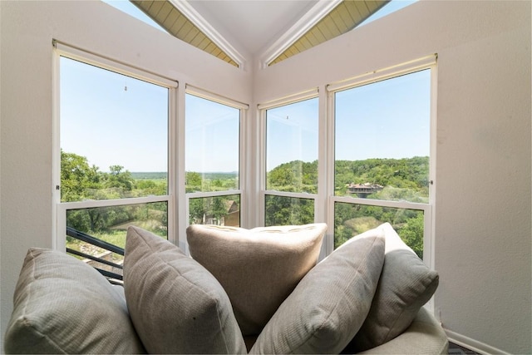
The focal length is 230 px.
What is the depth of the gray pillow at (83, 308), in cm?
54.7
